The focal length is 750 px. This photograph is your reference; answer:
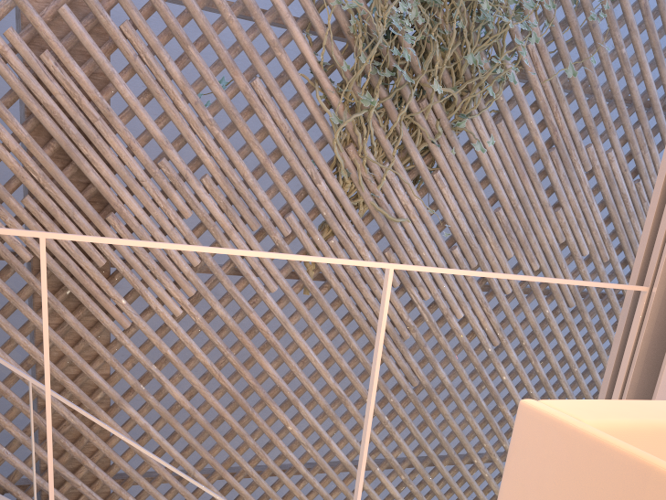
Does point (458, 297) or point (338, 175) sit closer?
point (338, 175)

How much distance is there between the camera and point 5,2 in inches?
95.9

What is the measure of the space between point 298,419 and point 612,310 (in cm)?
165

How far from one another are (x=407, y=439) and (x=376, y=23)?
5.03ft

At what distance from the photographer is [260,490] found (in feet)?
14.5

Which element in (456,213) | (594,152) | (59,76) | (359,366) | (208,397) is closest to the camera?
(59,76)

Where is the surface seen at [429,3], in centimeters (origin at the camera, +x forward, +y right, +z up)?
(296, 32, 76)

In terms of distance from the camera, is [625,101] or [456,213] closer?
[456,213]

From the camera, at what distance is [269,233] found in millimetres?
2792

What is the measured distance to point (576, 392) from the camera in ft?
17.0

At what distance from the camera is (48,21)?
2491 millimetres

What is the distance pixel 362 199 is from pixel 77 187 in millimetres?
986

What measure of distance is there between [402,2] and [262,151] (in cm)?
64

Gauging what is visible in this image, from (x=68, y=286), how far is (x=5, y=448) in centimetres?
58

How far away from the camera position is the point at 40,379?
2.53m

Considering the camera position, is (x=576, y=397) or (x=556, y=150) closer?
(x=556, y=150)

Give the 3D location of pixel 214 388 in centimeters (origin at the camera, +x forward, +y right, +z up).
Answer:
(427, -67, -74)

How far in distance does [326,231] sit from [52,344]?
1047mm

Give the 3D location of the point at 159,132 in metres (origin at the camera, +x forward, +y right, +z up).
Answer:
(2.59, -0.54, 0.33)

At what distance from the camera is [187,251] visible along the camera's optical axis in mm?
2657

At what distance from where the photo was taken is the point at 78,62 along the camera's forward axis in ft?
8.39

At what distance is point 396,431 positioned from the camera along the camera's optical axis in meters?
3.13

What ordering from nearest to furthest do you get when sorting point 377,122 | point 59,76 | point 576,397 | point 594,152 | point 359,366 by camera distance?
point 59,76 → point 377,122 → point 594,152 → point 576,397 → point 359,366
